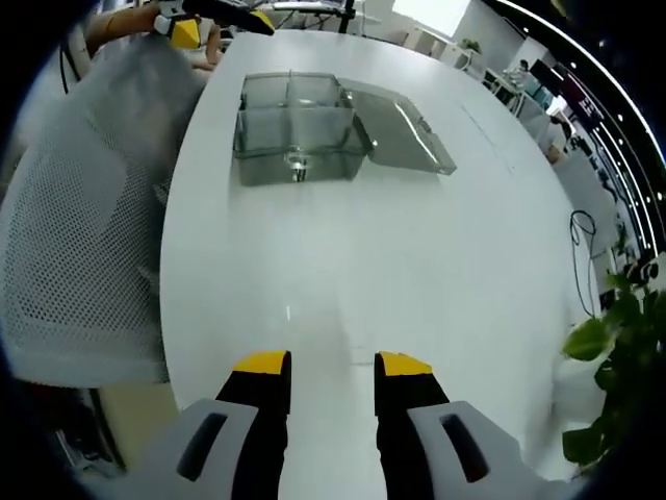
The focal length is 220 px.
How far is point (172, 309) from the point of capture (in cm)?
13.7

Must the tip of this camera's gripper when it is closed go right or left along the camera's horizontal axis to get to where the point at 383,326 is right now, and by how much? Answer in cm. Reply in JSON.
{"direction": "right", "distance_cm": 3.6}

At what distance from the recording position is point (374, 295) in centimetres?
17.6

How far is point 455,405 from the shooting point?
0.176 ft

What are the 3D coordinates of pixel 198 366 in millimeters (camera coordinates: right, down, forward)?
(-101, 83, 127)

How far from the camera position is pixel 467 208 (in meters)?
0.24

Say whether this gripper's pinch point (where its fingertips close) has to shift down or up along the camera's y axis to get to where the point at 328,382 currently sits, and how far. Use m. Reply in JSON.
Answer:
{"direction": "down", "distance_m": 0.033}

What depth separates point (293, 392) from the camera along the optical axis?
13.6 centimetres

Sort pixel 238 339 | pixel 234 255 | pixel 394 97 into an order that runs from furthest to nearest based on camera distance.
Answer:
pixel 394 97
pixel 234 255
pixel 238 339

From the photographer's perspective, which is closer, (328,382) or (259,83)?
(328,382)

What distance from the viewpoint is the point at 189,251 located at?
0.514 ft

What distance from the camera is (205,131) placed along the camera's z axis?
0.21 metres

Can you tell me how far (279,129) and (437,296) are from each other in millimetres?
219

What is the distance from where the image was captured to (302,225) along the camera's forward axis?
0.18 meters

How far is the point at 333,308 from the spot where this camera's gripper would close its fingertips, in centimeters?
4.5

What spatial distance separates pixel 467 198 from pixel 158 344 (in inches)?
14.66

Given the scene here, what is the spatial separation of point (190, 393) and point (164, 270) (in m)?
0.10

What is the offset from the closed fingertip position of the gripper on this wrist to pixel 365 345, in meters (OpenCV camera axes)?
(0.021, 0.008, 0.034)

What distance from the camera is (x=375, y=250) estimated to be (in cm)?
19.0

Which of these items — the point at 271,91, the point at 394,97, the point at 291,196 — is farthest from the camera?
the point at 394,97

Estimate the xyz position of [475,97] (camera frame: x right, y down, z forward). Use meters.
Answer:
(0.491, -0.547, 0.496)

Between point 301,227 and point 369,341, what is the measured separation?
109 mm

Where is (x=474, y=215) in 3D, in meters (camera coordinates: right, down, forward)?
(0.181, -0.051, 0.239)

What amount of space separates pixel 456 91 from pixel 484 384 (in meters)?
0.73

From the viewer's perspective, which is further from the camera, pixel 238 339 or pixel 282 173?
pixel 282 173

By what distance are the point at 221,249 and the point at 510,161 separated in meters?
0.57

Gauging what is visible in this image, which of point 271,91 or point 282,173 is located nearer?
point 282,173
